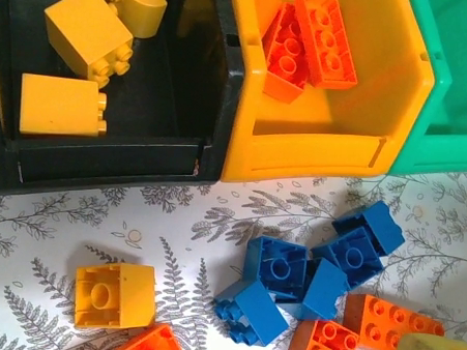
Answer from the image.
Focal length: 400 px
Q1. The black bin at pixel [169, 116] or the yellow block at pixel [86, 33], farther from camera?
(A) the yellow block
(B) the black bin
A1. B

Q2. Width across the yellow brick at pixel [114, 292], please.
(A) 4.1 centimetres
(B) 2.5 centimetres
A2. A

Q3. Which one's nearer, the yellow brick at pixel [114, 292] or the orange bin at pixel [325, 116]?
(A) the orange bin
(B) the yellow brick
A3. B

